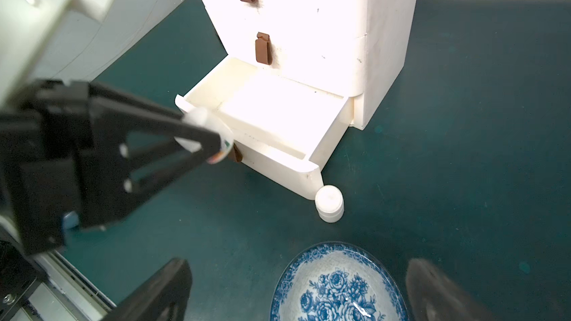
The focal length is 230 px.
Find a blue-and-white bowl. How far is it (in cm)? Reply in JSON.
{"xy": [338, 303], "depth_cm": 23.0}
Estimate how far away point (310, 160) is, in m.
0.273
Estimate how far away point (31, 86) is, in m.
0.117
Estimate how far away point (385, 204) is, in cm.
29.1
